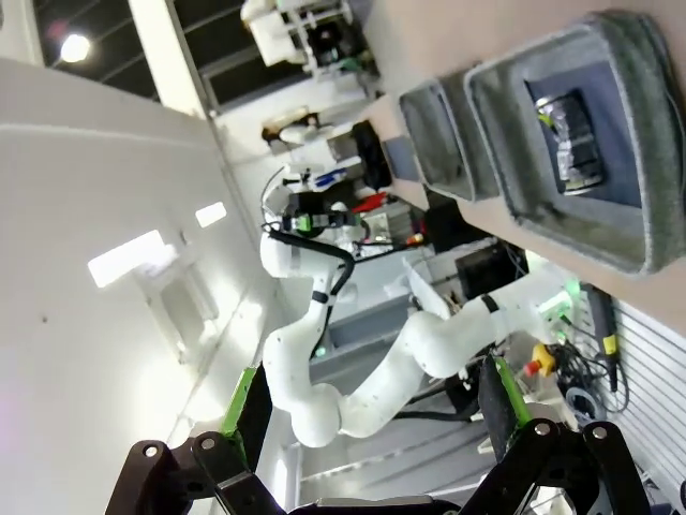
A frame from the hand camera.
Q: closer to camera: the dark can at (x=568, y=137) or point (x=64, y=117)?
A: The dark can at (x=568, y=137).
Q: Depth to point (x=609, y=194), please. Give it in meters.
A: 0.37 metres.
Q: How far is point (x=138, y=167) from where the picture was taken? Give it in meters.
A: 3.06 metres.
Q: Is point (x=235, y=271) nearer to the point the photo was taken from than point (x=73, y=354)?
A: No.
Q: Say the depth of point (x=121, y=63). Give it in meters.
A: 4.91 metres.
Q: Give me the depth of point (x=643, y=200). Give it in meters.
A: 0.24 metres.
